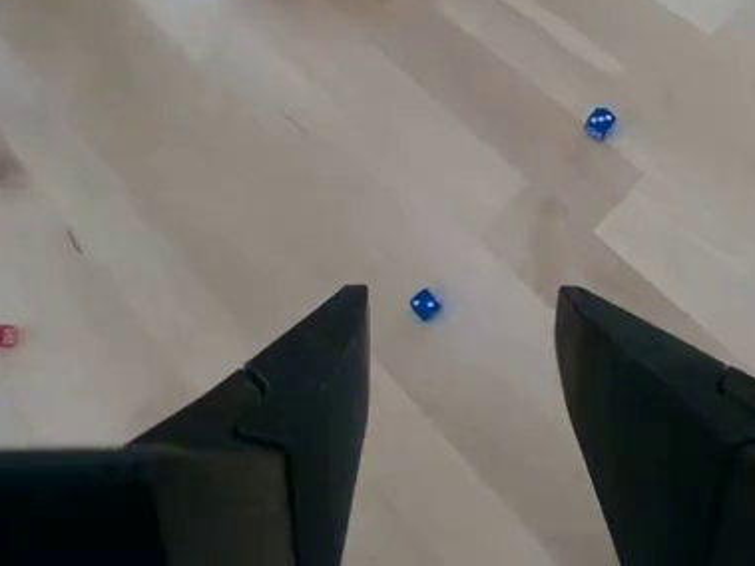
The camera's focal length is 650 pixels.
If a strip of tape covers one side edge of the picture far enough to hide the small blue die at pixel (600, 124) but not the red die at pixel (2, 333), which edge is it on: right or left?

Right.

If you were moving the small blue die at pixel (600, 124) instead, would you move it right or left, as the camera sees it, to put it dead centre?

Left.

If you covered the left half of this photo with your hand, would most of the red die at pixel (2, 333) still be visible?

No.

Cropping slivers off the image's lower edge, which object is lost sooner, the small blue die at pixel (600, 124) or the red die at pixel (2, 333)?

The red die.

